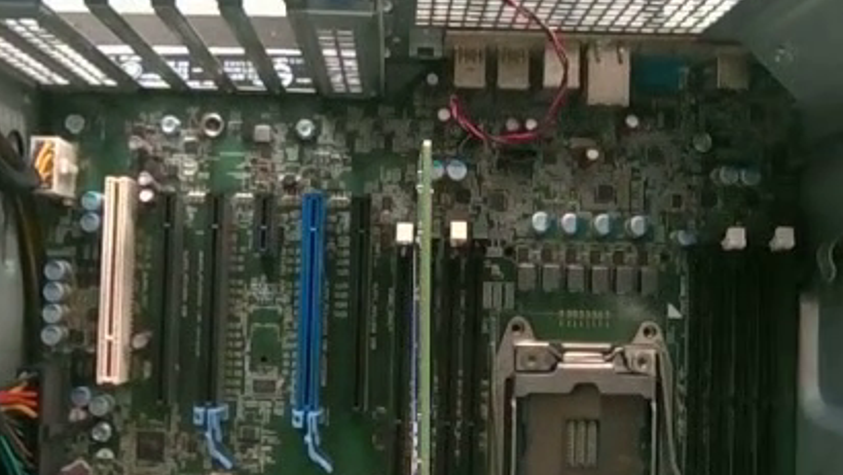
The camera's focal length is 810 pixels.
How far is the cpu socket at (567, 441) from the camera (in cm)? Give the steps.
True size ≈ 7.5 cm
Edge pixels: (492, 440), (671, 443)
Size in the image = sqrt((671 - 492)^2 + (443 - 440)^2) = 179 px
Depth = focal length * true size / size in the image = 810 * 7.5 / 179 = 33.9 cm
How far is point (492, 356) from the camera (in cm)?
34.2
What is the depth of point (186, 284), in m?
0.35
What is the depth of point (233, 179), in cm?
34.9
